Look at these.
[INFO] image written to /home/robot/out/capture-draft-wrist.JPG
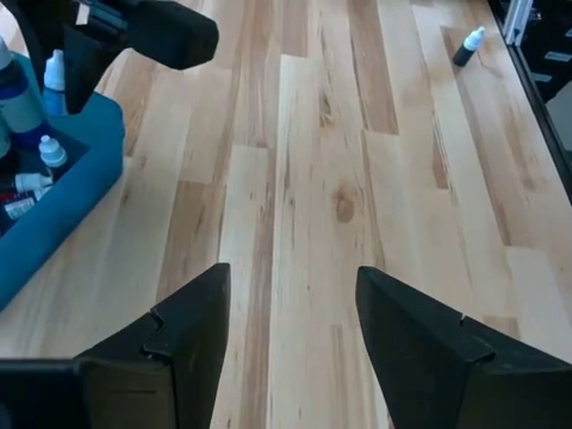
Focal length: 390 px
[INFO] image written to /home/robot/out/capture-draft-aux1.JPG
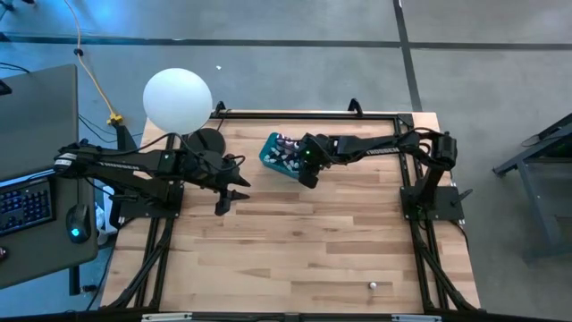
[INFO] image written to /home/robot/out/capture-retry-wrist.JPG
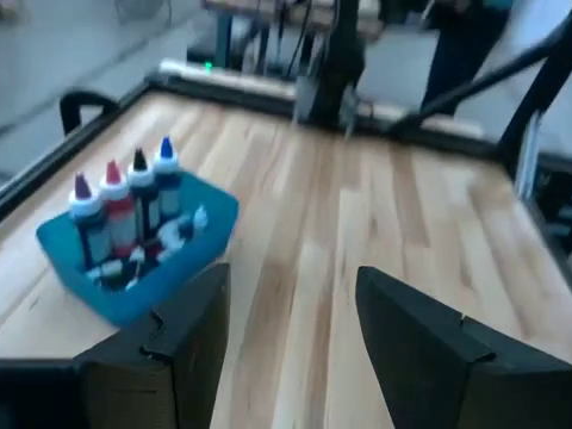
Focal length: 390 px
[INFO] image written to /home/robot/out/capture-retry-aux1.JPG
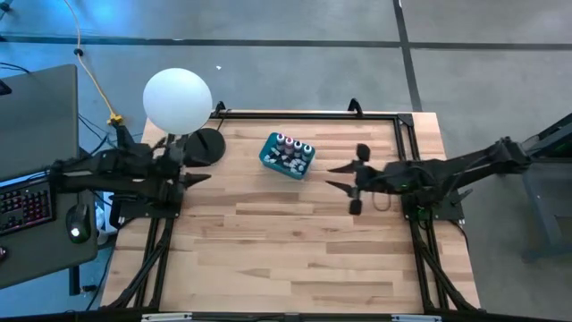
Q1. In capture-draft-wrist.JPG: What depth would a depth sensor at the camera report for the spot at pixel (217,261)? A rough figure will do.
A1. 32 cm.

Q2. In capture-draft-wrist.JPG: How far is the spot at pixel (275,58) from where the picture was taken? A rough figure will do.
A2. 46 cm.

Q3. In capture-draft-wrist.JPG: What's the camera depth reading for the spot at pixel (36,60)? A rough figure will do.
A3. 26 cm.

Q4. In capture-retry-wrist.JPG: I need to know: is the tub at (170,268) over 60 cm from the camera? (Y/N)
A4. N.

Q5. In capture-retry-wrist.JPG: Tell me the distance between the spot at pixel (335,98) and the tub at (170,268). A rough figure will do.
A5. 53 cm.

